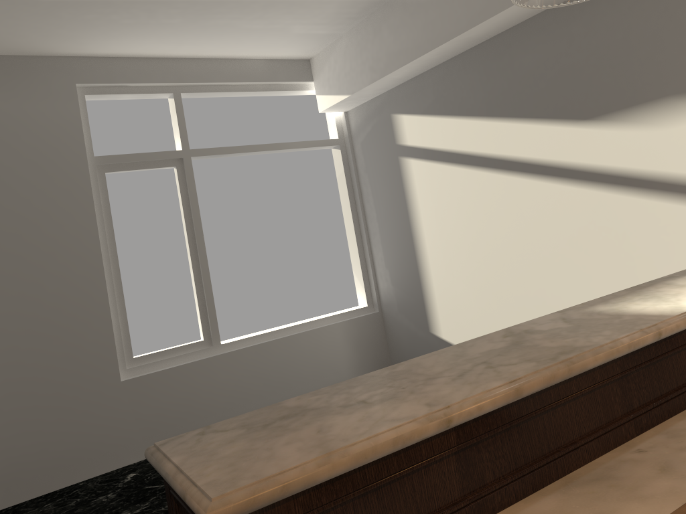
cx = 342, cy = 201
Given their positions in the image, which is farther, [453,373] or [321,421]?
[453,373]

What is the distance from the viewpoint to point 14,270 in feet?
13.1

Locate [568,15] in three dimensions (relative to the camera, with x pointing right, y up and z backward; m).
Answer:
(1.32, 1.08, -3.45)

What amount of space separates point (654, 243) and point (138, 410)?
359cm

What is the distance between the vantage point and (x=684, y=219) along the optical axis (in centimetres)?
302

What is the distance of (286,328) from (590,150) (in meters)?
2.88

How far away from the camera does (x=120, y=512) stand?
11.2 ft

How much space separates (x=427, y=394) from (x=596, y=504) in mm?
290

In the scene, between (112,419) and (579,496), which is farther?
(112,419)

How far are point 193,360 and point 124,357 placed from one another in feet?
1.68

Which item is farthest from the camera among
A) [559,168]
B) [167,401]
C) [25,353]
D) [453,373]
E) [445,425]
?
[167,401]

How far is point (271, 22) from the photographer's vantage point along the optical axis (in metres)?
4.39

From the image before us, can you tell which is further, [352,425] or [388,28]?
[388,28]

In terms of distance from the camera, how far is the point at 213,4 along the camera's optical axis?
390 centimetres

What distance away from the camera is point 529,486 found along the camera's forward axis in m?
0.95

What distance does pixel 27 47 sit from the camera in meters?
4.07

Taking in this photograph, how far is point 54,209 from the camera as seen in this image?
4.18 meters

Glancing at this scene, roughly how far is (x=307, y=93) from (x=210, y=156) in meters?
1.19

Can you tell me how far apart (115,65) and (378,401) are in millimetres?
4232

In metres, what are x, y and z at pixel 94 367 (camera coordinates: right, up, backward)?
(-1.75, -1.17, -4.18)

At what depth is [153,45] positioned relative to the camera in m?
4.46

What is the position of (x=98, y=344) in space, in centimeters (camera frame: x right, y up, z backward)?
(-174, -102, -421)

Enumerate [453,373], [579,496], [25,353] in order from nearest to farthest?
[579,496], [453,373], [25,353]
